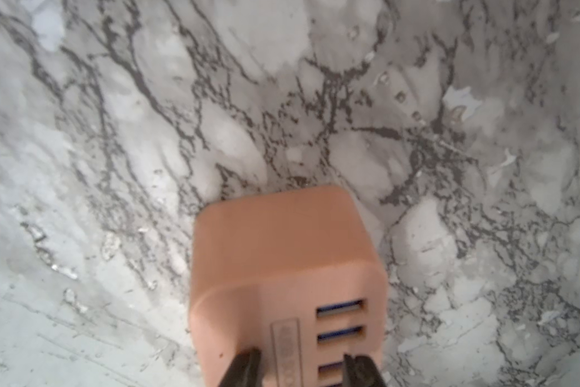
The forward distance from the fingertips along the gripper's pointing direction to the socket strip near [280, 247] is 11 millimetres.
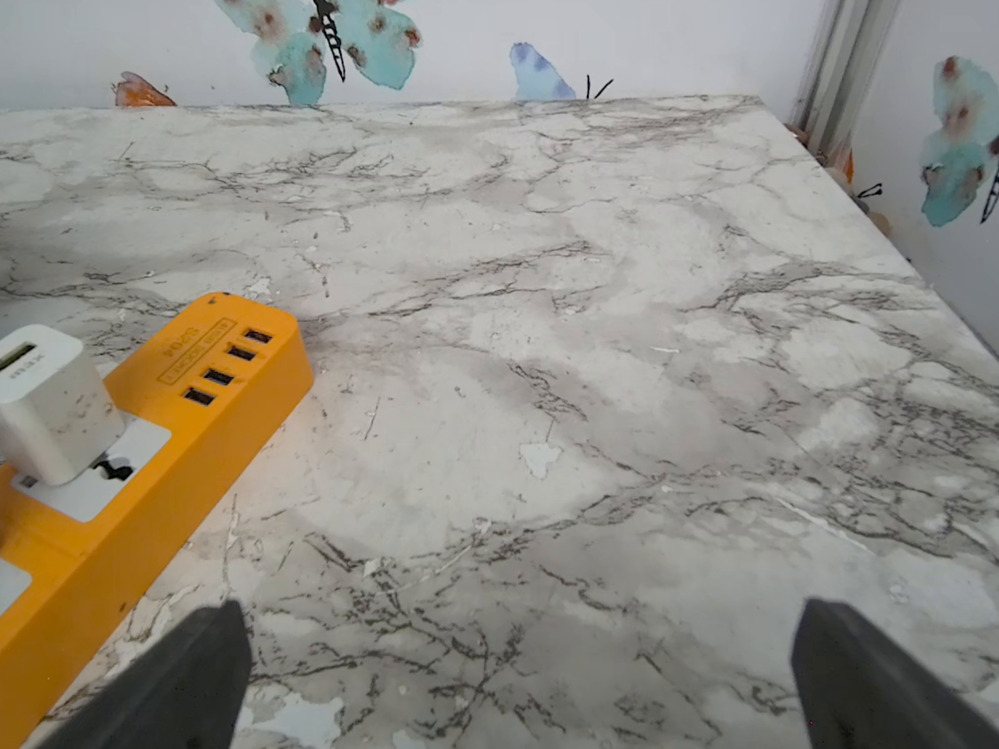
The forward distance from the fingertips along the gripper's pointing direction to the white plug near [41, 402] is 75 millimetres.
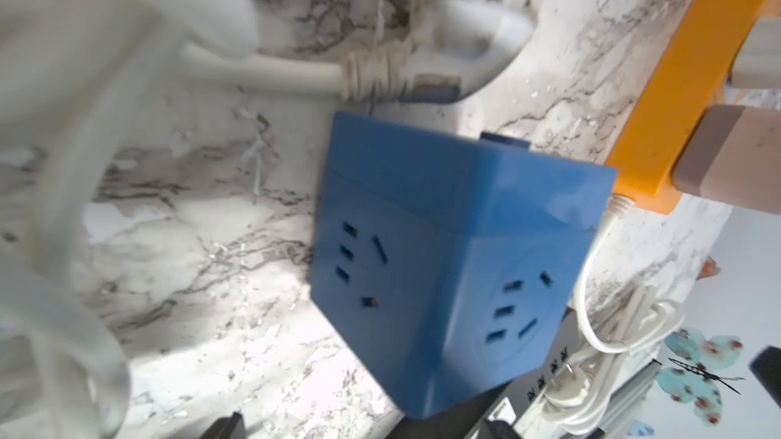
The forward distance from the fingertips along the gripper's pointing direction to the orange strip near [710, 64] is 144 millimetres.
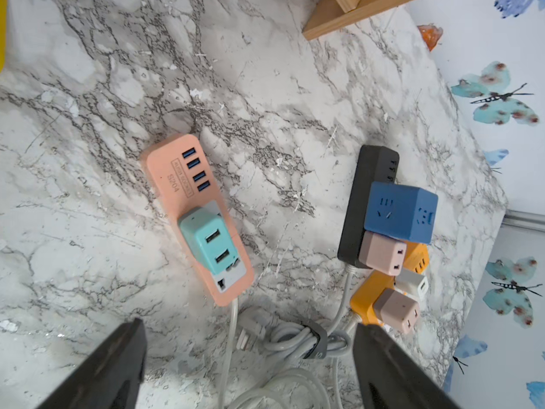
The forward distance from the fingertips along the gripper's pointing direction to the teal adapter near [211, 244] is 113 millimetres.
